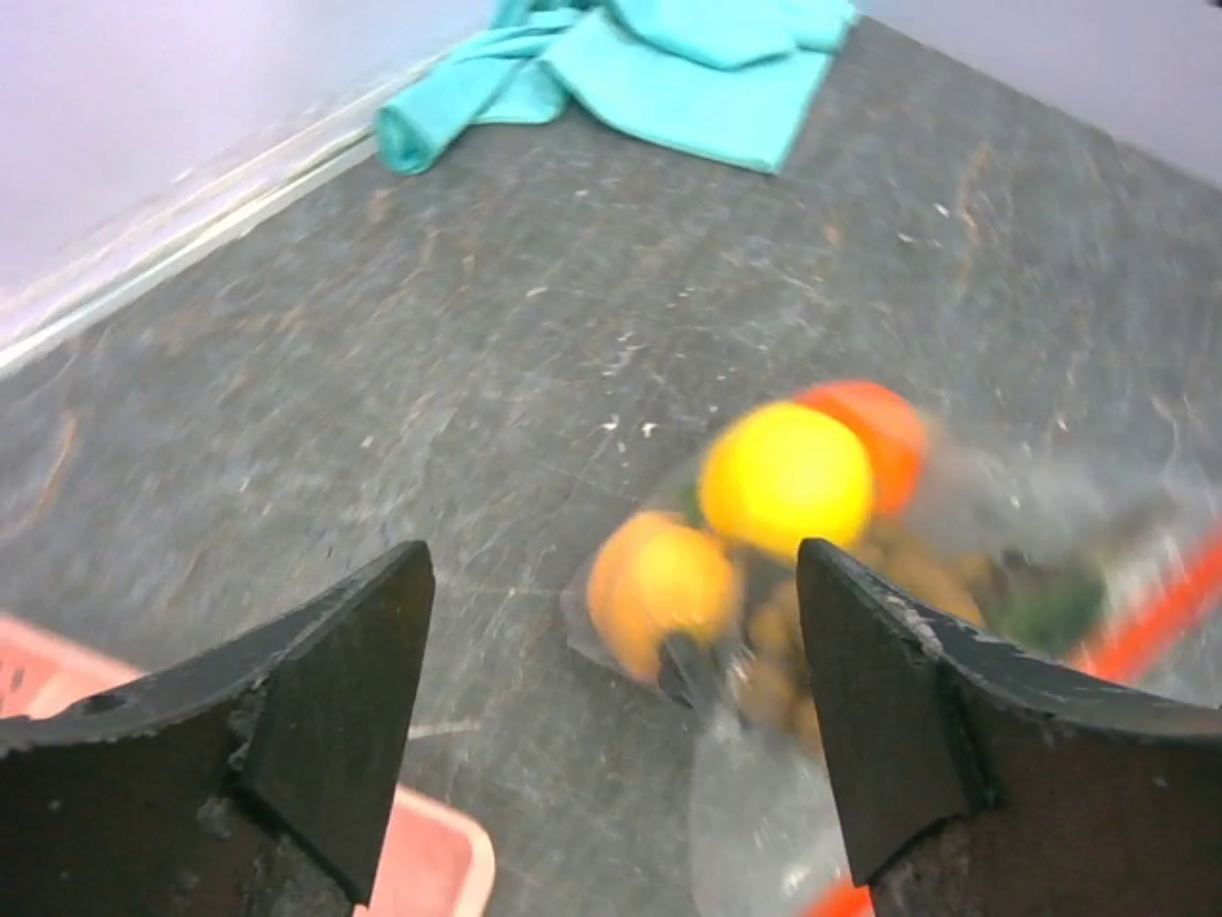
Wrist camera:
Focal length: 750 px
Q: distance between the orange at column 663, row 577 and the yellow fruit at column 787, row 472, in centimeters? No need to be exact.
7 centimeters
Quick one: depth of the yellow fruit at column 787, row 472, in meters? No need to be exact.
0.33 meters
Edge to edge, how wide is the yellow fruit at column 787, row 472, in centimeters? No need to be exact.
8 centimeters
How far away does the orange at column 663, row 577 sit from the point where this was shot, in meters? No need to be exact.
0.34 meters
